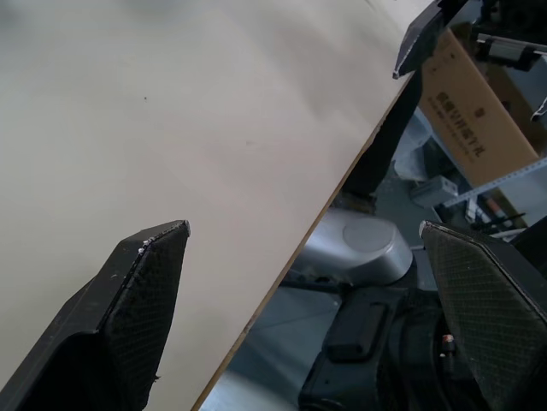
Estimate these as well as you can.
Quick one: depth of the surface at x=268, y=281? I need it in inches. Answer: 5.9 inches
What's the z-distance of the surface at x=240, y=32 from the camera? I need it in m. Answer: 0.206 metres
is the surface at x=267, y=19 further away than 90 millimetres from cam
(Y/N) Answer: Y
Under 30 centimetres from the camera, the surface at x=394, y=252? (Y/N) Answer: N
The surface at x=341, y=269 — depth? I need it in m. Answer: 0.384 metres
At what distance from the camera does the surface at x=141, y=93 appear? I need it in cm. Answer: 15.1 centimetres
